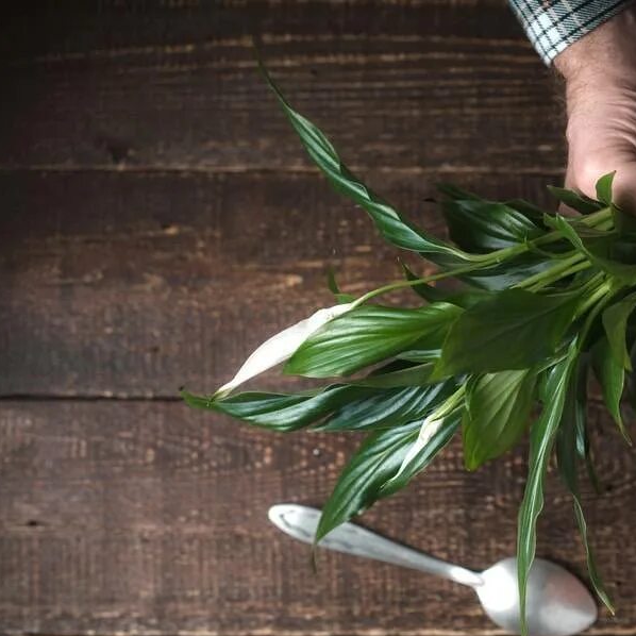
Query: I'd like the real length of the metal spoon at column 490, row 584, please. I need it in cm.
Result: 19.9cm.
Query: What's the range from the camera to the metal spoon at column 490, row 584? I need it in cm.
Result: 86.1cm.
